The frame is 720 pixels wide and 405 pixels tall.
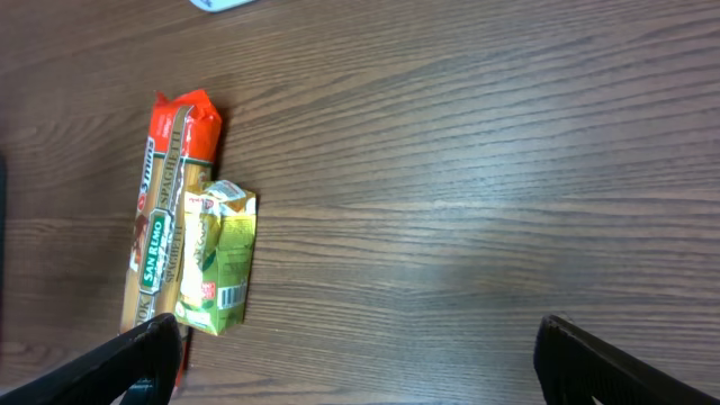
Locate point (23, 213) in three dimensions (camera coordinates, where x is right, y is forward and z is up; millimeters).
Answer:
(-441, 478, -17)

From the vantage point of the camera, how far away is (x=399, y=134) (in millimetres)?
315

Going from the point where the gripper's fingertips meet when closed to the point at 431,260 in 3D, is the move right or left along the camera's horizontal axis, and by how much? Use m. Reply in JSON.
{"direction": "right", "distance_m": 0.062}

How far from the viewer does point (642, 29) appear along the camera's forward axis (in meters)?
0.26

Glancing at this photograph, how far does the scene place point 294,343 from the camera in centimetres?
34.0

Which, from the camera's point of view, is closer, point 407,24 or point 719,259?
point 719,259

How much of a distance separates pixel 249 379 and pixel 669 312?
35.1 centimetres

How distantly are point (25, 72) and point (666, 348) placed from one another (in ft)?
2.48

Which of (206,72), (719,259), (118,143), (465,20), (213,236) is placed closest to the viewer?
(719,259)

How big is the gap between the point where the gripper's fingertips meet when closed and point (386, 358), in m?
0.24

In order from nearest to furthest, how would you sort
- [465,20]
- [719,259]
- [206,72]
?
1. [719,259]
2. [465,20]
3. [206,72]

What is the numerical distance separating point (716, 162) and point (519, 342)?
0.18 m

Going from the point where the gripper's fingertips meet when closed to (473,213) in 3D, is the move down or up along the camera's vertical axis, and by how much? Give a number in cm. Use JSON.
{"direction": "up", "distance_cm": 2.5}

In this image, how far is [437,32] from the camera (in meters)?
0.31

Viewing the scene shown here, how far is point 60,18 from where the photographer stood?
0.47 meters

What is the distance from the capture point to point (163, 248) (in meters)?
0.34

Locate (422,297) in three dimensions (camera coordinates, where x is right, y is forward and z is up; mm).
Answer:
(55, 303, -81)

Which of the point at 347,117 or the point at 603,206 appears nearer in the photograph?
the point at 603,206

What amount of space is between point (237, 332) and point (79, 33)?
0.42 meters

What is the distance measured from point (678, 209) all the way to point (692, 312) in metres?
0.07

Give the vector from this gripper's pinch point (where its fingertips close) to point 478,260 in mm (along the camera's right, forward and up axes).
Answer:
(97, 195, -13)

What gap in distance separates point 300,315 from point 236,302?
0.06m

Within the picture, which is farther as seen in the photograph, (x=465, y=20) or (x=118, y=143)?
(x=118, y=143)

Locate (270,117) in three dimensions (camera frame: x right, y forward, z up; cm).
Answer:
(-8.4, 35.8, 8.1)

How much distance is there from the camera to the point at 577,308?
266 mm

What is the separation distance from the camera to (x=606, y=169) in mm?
263

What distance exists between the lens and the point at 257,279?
0.36 m
